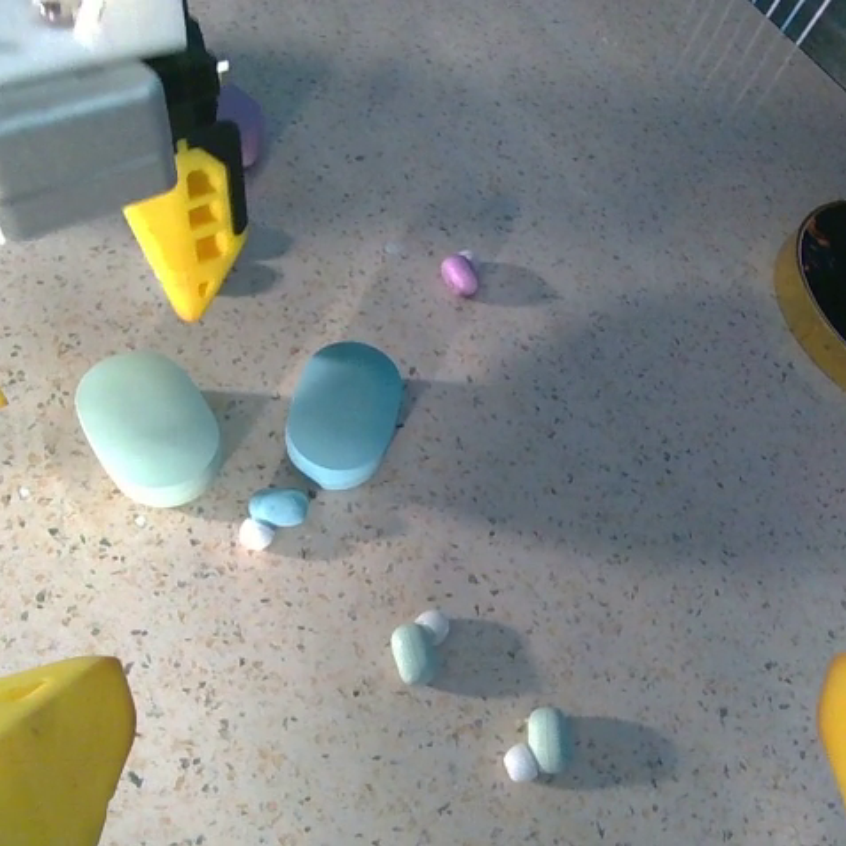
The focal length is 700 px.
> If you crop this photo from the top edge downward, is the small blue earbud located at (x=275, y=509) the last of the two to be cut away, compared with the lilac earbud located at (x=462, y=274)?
yes
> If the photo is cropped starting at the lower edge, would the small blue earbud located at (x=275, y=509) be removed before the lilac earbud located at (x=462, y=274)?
yes
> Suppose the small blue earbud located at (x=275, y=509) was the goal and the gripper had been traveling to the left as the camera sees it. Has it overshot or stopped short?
stopped short
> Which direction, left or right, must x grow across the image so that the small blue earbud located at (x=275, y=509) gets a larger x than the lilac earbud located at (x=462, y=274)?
left
